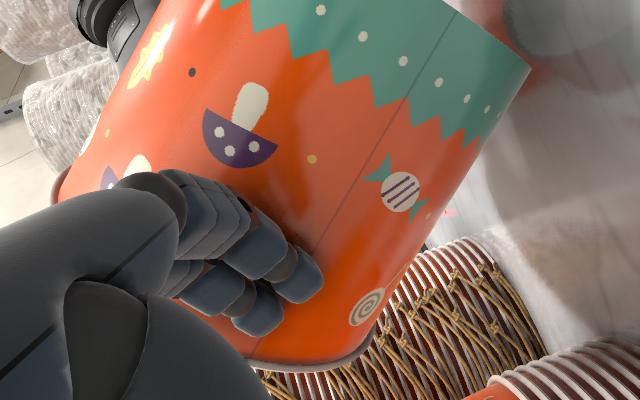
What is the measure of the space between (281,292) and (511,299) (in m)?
0.248

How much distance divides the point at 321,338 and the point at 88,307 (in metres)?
0.153

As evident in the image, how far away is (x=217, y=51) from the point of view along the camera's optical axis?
16.8 cm

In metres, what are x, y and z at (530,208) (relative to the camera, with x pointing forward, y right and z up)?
(0.288, 0.118, -0.005)

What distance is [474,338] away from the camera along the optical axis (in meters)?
0.352

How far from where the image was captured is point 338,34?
158 millimetres

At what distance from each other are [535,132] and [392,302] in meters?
0.180

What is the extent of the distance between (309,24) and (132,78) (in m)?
0.076

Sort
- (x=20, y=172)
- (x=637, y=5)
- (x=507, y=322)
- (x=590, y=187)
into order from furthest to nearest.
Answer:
(x=20, y=172) > (x=507, y=322) > (x=590, y=187) > (x=637, y=5)

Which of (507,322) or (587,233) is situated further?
(507,322)

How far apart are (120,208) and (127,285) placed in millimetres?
17

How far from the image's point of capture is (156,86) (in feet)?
0.593

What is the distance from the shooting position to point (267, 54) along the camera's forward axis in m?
0.163

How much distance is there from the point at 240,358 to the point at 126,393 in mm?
20

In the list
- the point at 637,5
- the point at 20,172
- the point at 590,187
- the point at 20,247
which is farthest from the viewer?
the point at 20,172

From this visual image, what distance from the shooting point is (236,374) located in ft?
0.249

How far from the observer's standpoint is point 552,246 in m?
0.277

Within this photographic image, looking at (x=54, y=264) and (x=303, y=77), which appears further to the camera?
(x=303, y=77)

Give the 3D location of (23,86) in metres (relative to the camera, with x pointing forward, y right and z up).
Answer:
(1.395, -0.807, 0.309)

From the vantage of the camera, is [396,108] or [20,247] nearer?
[20,247]

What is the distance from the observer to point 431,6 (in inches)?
6.17

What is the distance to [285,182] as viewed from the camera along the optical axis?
0.173 meters

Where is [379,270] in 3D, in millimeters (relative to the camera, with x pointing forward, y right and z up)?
(206, 24, -28)
